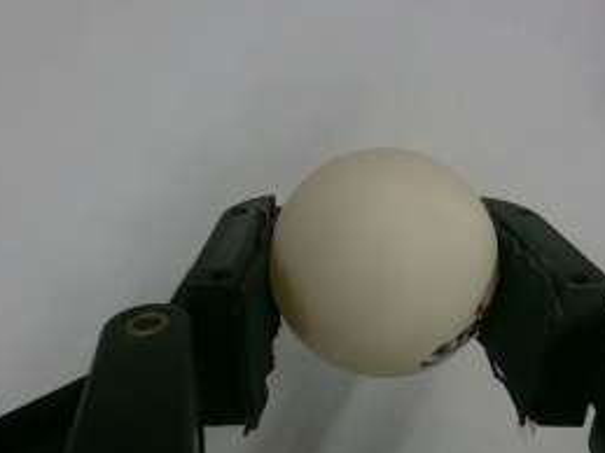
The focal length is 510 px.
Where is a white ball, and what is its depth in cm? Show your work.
Location: (386, 239)
Edge pixels: (272, 262), (496, 262)
Span in pixels = 496 - 272 = 224 px
Physical span: about 3.3 cm
Distance = focal length * physical span / span in pixels = 510 * 3.3 / 224 = 7.5 cm
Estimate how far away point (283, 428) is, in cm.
14.5
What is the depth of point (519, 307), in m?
0.071
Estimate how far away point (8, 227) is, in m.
0.166
